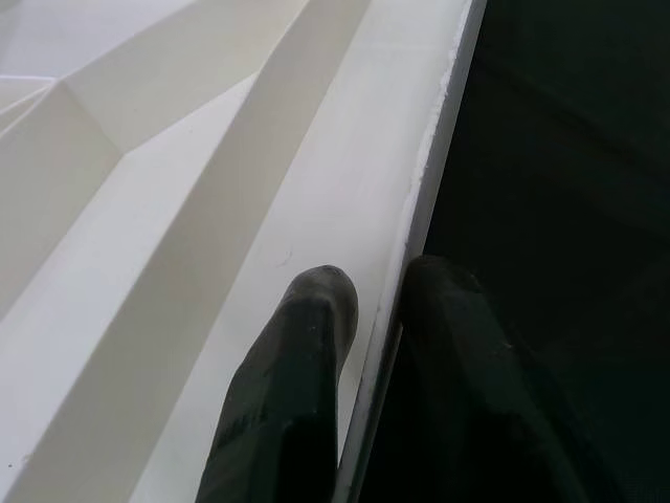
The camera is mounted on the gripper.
Where along the depth axis is pixel 293,186, counting from the camera?
1) 307 mm
2) 182 mm
Answer: 2)
If you measured straight from pixel 536,262 to pixel 389,74 with a ruler, what would you get?
1) 318 mm
2) 195 mm
3) 120 mm
Answer: 3)
Estimate the camera's range to pixel 536,262.
1) 219 mm
2) 131 mm
3) 618 mm
4) 368 mm
Answer: 2)
I want to know how far pixel 329,301 is from the camera.
1) 76 mm
2) 121 mm
Answer: 1)
What's the camera depth reading for pixel 171,414?
1) 76 mm
2) 134 mm
Answer: 2)
how far apart pixel 559,112 and pixel 351,257
1) 23 mm
2) 11 mm
3) 47 mm
4) 96 mm
Answer: 4)
